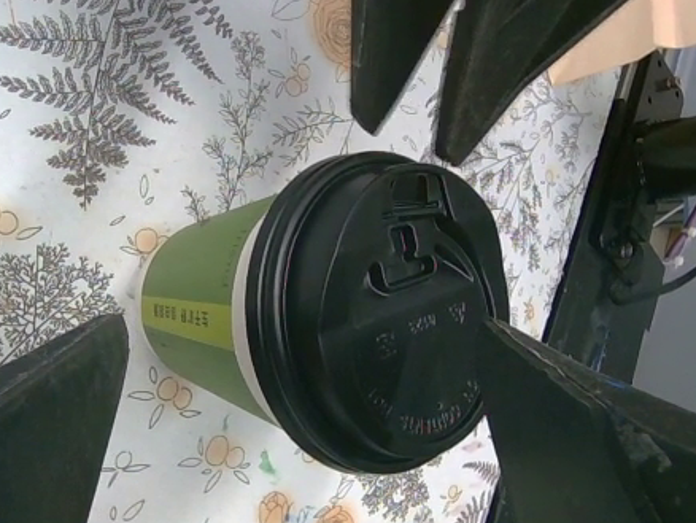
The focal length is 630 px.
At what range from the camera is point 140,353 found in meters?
0.24

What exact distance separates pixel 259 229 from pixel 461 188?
0.06m

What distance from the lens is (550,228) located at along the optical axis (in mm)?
440

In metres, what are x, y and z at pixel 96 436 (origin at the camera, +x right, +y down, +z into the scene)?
(-0.053, 0.037, 0.127)

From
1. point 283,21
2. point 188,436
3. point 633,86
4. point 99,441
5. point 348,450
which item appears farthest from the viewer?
point 633,86

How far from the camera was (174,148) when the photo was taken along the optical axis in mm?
255

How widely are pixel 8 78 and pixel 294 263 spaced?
14.3 cm

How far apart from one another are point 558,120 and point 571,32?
0.30 metres

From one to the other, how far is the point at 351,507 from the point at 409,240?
0.650 ft

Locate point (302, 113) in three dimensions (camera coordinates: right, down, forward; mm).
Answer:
(-22, -71, 300)

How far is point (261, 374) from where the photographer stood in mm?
152

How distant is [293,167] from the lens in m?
0.29

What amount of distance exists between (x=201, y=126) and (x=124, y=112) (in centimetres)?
3.4

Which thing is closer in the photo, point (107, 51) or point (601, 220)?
point (107, 51)

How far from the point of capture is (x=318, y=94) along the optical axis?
0.31 m

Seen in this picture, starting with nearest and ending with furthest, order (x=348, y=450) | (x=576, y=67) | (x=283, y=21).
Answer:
(x=348, y=450), (x=283, y=21), (x=576, y=67)

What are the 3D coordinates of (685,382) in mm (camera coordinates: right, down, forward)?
(307, 110, 586)

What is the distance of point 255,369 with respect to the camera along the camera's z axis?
0.505ft

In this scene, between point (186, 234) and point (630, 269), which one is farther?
point (630, 269)

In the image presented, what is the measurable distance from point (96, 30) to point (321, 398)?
6.89 inches

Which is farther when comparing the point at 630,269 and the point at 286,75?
the point at 630,269

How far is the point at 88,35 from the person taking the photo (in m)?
0.23

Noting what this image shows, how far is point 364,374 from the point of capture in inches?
5.98
